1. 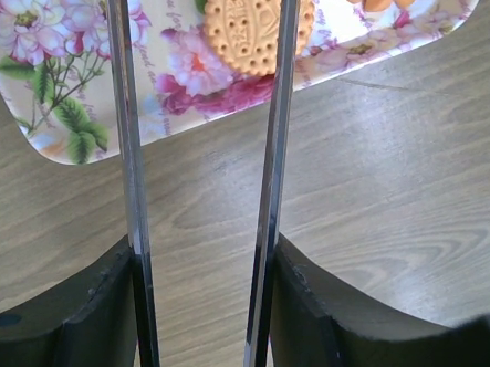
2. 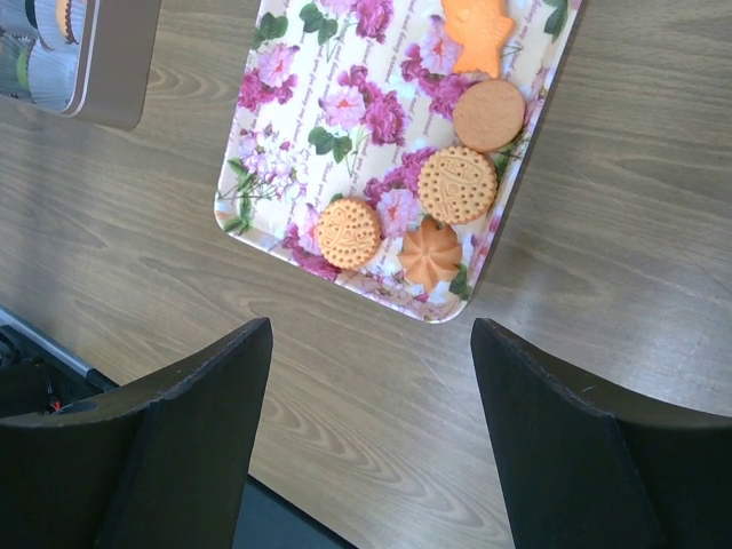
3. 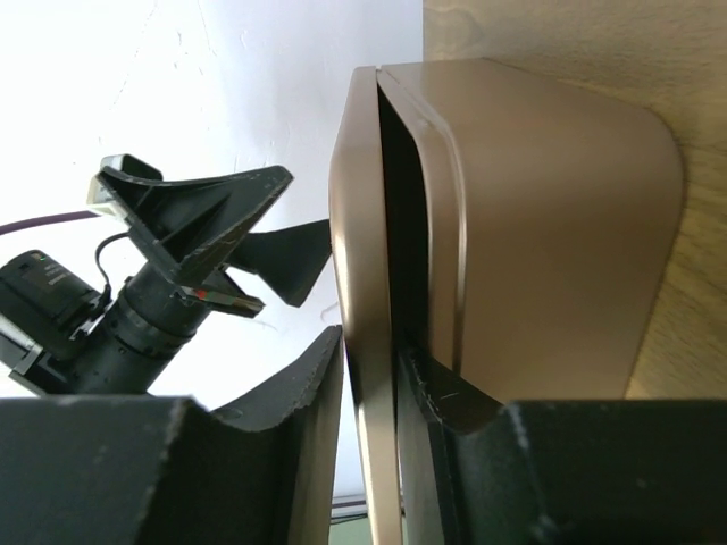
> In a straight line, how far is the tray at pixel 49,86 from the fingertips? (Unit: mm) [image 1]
114 millimeters
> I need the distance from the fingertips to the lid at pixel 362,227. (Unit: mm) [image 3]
55 millimeters
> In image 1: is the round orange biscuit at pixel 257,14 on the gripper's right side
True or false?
true
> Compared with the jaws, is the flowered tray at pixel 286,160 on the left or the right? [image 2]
left
